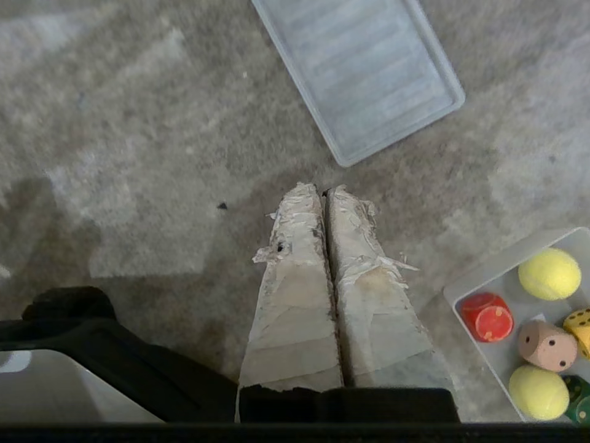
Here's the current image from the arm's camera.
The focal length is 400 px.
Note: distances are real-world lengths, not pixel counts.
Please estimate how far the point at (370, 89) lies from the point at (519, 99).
18.9 cm

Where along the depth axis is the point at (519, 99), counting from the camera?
51.3 cm

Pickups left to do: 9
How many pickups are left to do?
There are 9 pickups left to do.

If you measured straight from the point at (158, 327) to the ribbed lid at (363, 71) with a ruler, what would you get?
45.1 cm

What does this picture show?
A worn, tape-wrapped gripper points over a mottled grey floor, with a pale ribbed plastic lid or tray ahead of it and a bin of balls and dice to the right.

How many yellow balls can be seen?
There are two yellow balls.

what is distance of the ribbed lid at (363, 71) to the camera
52.1 cm

